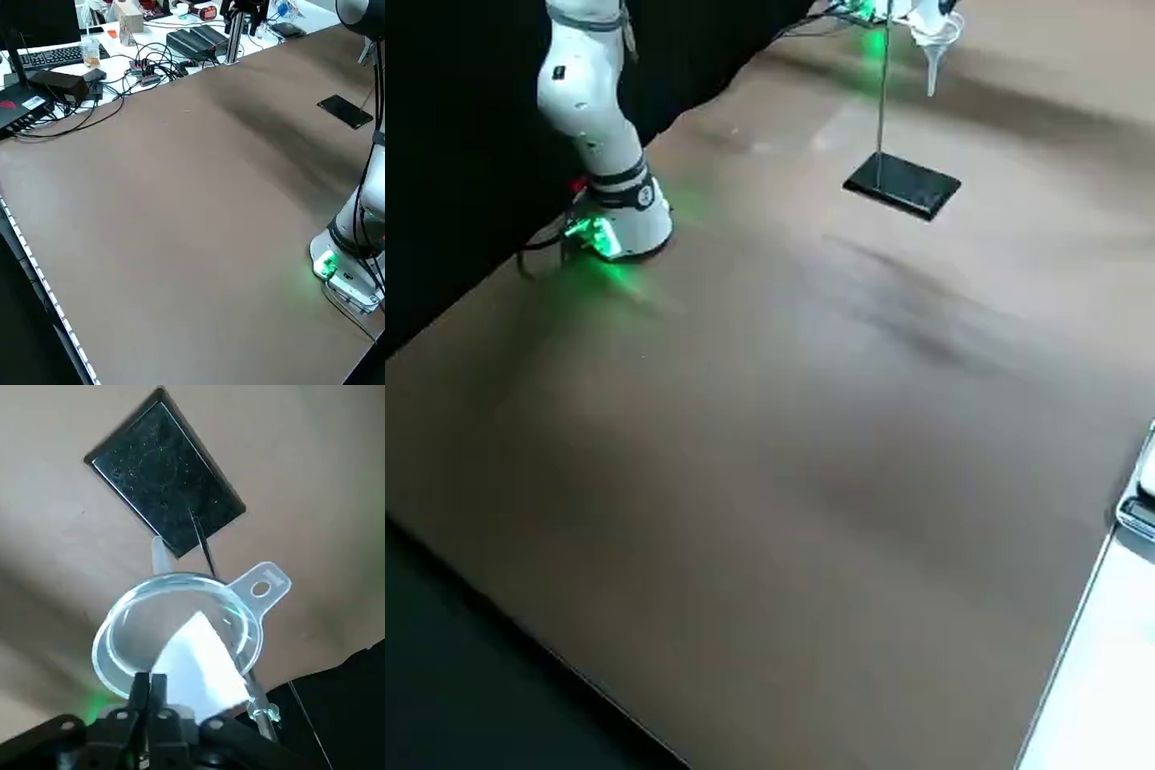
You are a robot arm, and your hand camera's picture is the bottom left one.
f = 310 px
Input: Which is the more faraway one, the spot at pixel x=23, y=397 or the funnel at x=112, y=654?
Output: the spot at pixel x=23, y=397
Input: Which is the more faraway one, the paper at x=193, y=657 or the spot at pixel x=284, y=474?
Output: the spot at pixel x=284, y=474
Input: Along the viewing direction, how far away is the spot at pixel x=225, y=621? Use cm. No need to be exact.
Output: around 17 cm
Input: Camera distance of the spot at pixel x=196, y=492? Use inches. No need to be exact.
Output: around 18 in
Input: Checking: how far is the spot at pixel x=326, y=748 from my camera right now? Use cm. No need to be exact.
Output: around 72 cm
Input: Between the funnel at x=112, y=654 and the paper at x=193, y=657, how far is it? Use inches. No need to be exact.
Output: around 2 in
